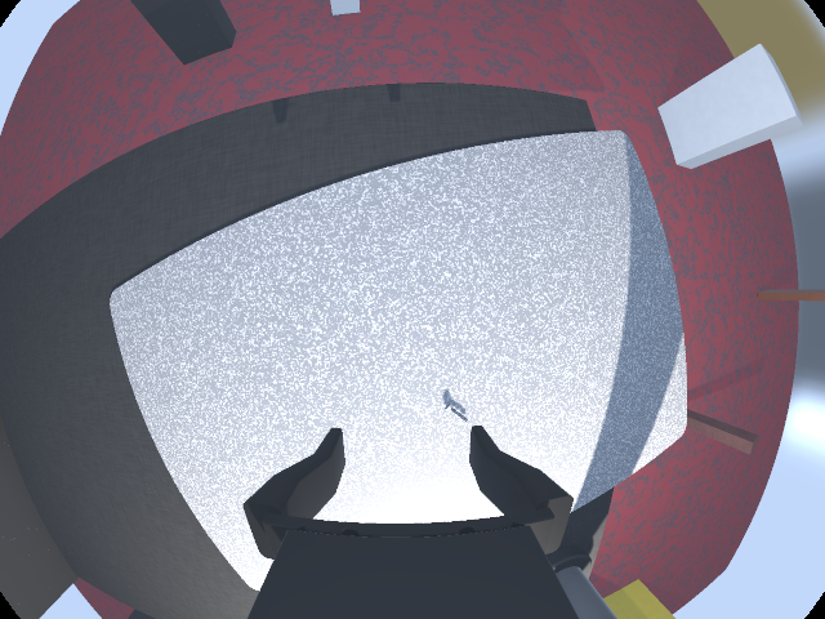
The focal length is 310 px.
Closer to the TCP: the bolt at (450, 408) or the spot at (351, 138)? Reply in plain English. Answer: Weighing the bolt at (450, 408) against the spot at (351, 138), the one closer to the hand is the bolt at (450, 408).
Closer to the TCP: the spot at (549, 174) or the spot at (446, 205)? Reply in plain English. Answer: Weighing the spot at (549, 174) against the spot at (446, 205), the one closer to the hand is the spot at (446, 205).
